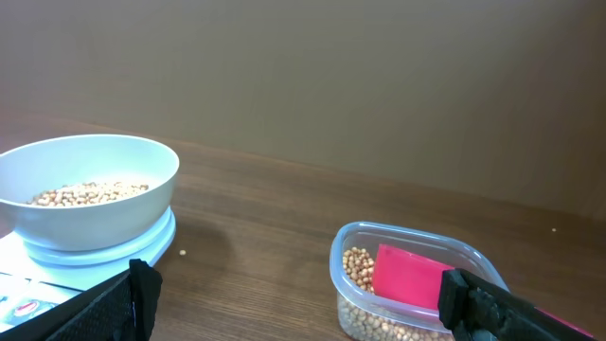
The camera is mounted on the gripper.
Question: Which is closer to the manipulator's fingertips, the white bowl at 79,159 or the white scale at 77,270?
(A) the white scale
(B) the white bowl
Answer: A

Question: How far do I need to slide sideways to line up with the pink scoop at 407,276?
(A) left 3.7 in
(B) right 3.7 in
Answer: B

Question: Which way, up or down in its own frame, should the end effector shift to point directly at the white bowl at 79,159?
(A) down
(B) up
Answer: A

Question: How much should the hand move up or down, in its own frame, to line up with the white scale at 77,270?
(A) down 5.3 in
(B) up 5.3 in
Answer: A

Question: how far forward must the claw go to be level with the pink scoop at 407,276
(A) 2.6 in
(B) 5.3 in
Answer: B

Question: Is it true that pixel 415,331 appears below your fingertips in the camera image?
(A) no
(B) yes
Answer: B

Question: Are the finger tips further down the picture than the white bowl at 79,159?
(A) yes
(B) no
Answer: A

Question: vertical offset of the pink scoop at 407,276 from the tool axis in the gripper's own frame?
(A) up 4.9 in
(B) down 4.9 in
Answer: B

